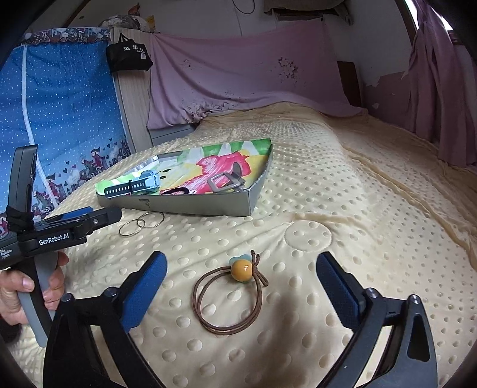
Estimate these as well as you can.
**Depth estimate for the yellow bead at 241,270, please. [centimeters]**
Estimated at 13.3 centimeters.

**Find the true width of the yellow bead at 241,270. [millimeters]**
Approximately 16 millimeters.

